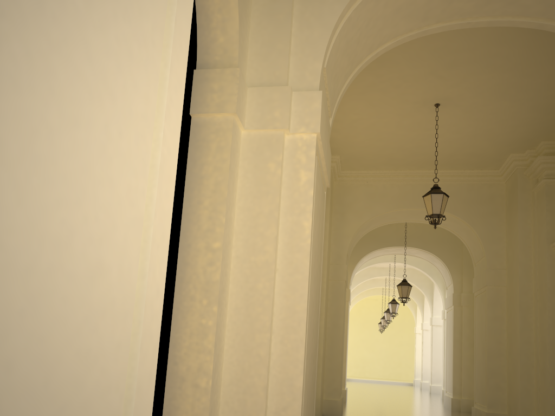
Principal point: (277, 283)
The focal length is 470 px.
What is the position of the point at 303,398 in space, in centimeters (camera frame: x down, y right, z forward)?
(102, 23, 422)

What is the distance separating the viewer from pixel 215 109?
13.8ft

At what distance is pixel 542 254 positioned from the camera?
1055cm

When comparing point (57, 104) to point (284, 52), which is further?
point (284, 52)

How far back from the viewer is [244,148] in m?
4.48

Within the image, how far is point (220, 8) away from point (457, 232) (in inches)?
428

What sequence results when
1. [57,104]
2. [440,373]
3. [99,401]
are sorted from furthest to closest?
[440,373] → [99,401] → [57,104]

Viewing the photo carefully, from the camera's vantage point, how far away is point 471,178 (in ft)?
41.0

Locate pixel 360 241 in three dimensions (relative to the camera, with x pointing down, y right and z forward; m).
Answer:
(-1.55, 3.03, 17.40)

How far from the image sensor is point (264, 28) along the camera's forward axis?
4644 mm

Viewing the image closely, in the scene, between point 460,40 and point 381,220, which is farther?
point 381,220

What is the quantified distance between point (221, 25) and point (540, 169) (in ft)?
29.7

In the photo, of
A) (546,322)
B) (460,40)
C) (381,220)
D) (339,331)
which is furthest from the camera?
(381,220)

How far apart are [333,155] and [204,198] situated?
860 cm

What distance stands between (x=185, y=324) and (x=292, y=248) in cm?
118

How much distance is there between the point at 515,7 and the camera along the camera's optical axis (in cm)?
546

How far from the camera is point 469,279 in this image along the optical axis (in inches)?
647

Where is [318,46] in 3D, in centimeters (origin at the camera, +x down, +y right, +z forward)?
(-232, 40, 463)

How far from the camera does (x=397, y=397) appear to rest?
67.5ft

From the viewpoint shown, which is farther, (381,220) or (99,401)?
(381,220)

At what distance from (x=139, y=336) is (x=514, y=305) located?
11851mm

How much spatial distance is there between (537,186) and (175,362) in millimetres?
10101

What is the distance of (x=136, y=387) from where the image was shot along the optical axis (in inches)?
41.5
